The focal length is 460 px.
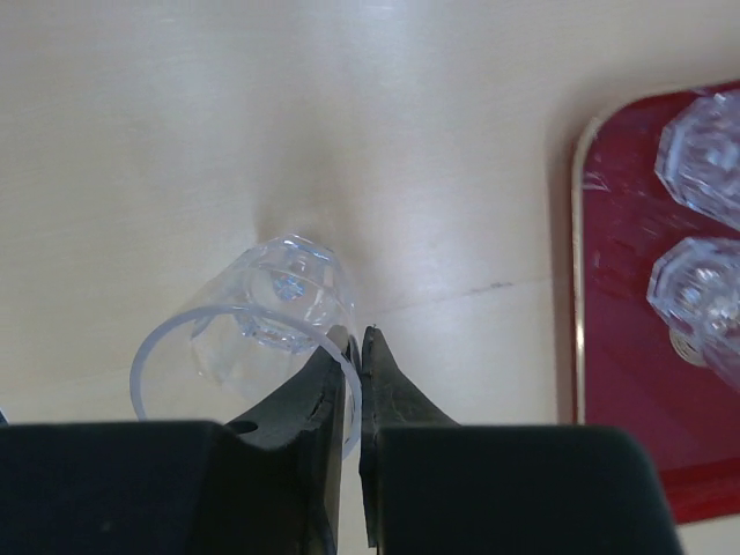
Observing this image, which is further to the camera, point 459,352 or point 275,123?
point 459,352

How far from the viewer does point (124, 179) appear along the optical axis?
0.611 ft

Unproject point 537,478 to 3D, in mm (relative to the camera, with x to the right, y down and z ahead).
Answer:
(11, 14, 31)

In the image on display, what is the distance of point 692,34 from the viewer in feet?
0.61

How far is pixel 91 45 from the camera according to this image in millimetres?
168

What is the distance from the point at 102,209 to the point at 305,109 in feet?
0.31

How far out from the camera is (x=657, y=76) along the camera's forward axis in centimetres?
19.0

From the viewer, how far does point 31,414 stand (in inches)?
8.76

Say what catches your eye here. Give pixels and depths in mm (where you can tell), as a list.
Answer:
- tray (624,347): 240 mm
- clear glass (260,335)

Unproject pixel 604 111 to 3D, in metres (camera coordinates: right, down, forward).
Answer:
(0.098, -0.072, 0.192)

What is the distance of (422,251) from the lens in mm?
211

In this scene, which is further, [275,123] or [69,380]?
[69,380]

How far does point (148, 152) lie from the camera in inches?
7.22

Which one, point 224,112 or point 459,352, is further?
point 459,352

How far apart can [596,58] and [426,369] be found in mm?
159

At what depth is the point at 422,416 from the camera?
3.08 inches

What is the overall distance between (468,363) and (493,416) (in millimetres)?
39

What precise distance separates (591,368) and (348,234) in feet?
0.49
